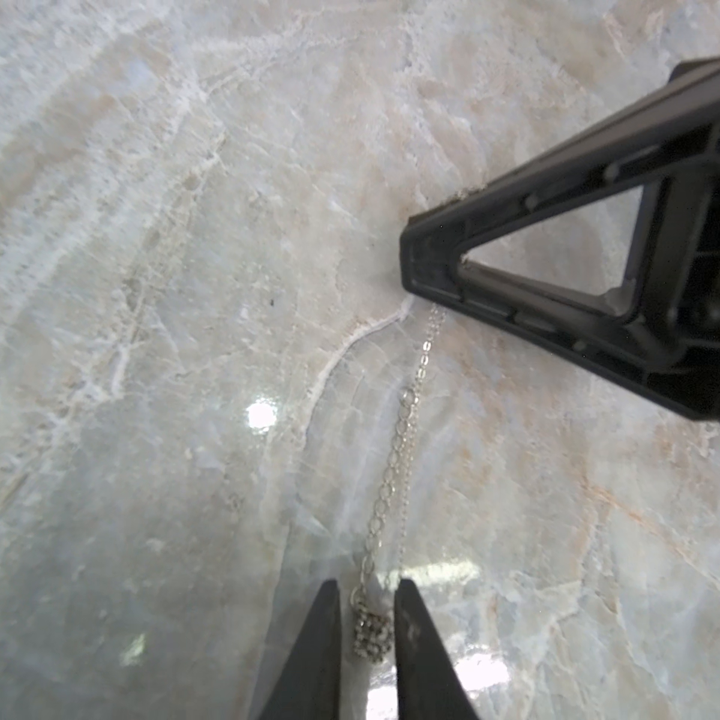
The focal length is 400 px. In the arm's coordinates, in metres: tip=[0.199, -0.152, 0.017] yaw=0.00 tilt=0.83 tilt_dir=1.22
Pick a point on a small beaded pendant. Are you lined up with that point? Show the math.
Small beaded pendant: at (373, 634)
Where the gripper would land if lowered straight down: (361, 588)
Gap right in the picture ~ 0.003 m
Gap up in the picture ~ -0.009 m
Picture right, in the arm's axes = (cos(yaw), sin(yaw)) = (cos(0.00), sin(0.00)) = (1.000, 0.000)
Picture up, in the arm's axes = (-sin(yaw), cos(yaw)) = (0.000, 1.000)
Move = gap right * picture right + gap up * picture up = 0.003 * (1.000, 0.000) + (-0.009) * (0.000, 1.000) = (0.003, -0.009) m
Goal = tip + move = (0.199, -0.152) + (0.003, -0.009) = (0.202, -0.161) m
Length of the move = sqrt(0.003**2 + (-0.009)**2) = 0.009 m
Lined up (within 0.02 m)? 0.009 < 0.02, so yes
